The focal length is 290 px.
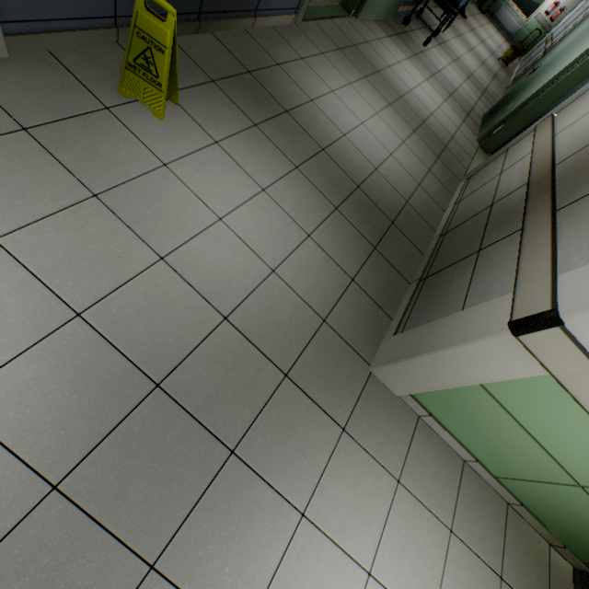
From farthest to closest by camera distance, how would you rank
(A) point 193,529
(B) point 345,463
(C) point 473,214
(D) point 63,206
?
(C) point 473,214, (B) point 345,463, (D) point 63,206, (A) point 193,529

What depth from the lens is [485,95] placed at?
698 cm

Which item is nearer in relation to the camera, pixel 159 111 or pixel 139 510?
pixel 139 510

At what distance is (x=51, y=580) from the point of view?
1052mm

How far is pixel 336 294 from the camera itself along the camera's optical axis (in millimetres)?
2238

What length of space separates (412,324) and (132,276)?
6.08 feet

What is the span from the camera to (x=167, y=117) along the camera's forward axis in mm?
2121

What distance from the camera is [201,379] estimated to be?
155 cm

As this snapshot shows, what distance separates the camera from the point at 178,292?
1670mm

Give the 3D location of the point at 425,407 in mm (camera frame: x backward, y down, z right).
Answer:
(-2082, 797, 927)

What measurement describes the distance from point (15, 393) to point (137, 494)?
0.65 meters

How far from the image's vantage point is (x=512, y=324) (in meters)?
1.33

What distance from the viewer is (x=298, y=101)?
9.93ft

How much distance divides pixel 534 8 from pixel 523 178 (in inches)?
617

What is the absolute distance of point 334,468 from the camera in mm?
1706

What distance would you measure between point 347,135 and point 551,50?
823 cm

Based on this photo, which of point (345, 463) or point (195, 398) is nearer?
point (195, 398)

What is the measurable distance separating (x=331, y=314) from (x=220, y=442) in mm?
1101

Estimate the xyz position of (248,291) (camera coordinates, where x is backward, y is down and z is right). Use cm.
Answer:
(-189, -2, -29)

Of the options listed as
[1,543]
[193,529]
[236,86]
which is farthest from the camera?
[236,86]

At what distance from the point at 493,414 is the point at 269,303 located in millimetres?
1526

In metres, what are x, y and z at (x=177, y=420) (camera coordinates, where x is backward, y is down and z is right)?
(-1.43, 0.61, -0.57)

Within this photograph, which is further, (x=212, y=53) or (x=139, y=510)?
(x=212, y=53)
